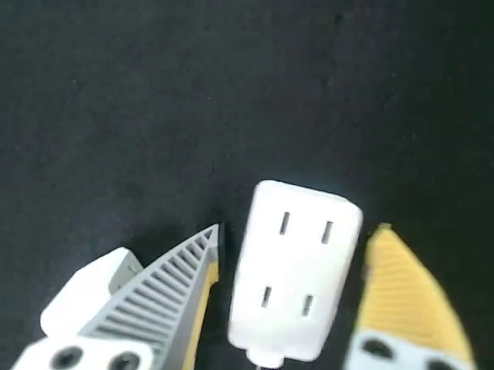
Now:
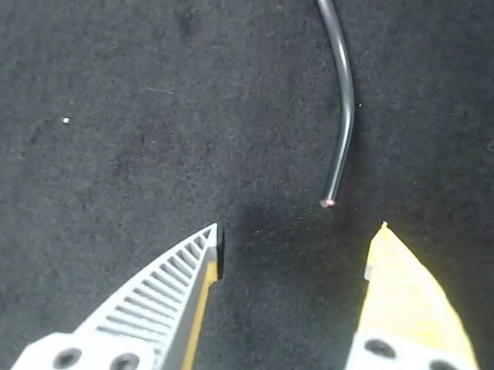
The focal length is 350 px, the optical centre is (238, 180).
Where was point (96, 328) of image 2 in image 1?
on the gripper
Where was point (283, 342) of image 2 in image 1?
out of view
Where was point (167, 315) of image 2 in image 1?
moved
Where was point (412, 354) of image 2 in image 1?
on the gripper
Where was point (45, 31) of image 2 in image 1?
out of view
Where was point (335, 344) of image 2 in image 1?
out of view
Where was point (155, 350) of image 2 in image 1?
on the gripper
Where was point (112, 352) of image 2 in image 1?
on the gripper
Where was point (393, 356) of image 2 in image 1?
on the gripper
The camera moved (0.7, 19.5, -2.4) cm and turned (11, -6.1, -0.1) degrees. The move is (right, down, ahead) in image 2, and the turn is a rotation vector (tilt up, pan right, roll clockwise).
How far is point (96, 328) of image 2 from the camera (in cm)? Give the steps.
Match in image 1: it moves with the camera, so can't triangulate
Depth by eye ≈ 8.0 cm
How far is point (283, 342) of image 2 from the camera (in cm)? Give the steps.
Match in image 1: out of view, so can't triangulate
Depth by eye ≈ 12.9 cm
